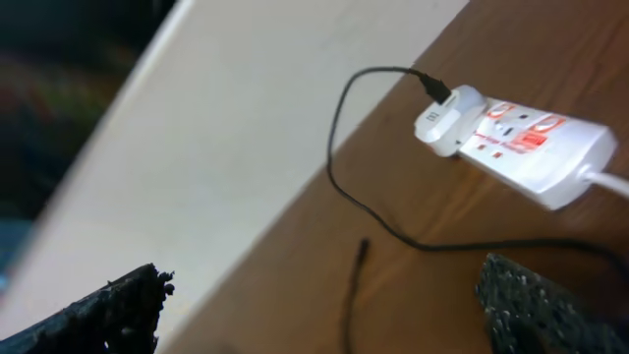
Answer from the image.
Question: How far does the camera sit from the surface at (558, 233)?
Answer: ~0.22 m.

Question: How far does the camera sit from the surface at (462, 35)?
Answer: ~0.51 m.

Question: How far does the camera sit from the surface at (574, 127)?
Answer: ~0.23 m.

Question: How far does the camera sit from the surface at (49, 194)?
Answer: ~0.60 m.

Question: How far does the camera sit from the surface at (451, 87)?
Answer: ~0.44 m.

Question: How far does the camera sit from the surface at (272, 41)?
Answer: ~0.54 m.

